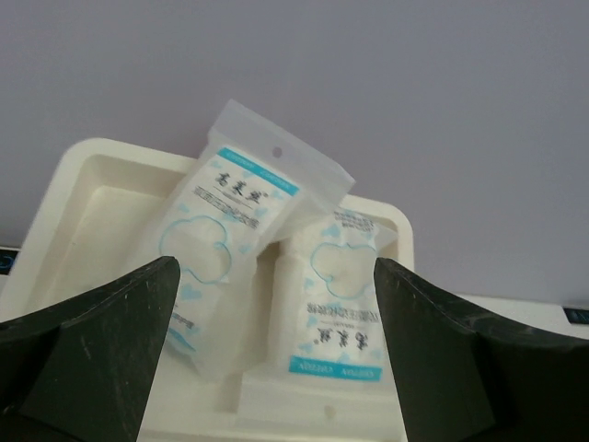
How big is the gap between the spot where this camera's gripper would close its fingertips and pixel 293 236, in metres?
0.10

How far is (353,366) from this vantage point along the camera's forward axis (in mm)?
225

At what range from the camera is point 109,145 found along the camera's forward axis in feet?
0.85

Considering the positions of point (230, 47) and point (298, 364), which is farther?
point (230, 47)

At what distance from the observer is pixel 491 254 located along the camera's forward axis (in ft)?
1.67

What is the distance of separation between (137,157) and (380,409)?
0.25 metres

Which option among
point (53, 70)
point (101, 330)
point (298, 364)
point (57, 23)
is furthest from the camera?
point (53, 70)

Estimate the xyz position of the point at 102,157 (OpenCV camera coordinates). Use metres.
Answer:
(-0.133, -0.048, 0.259)

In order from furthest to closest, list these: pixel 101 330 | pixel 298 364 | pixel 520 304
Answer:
1. pixel 520 304
2. pixel 298 364
3. pixel 101 330

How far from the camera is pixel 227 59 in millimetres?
262

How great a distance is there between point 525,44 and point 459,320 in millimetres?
260

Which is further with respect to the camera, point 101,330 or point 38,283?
point 38,283

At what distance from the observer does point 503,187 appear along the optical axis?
1.260 feet

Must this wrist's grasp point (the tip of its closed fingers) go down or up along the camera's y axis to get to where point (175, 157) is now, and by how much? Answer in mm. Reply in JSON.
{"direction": "up", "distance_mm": 68}

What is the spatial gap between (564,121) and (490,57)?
0.356ft

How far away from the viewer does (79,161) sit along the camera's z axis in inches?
9.91

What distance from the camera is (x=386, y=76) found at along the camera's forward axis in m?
0.27

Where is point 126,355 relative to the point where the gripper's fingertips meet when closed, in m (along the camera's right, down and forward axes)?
(-0.041, 0.021, -0.046)

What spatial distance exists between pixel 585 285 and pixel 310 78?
62.0 centimetres

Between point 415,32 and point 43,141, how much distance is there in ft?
1.07

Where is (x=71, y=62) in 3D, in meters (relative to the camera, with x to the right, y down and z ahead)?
(-0.159, -0.119, 0.263)

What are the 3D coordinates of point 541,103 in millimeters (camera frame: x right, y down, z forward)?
(209, -100, 294)

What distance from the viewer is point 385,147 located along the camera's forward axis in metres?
0.34

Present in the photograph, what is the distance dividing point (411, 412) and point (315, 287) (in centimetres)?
13.5

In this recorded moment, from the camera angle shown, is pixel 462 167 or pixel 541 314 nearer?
pixel 462 167

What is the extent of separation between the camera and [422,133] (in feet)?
1.06

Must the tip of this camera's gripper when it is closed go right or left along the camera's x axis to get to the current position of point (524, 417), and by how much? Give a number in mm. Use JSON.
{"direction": "right", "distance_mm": 45}
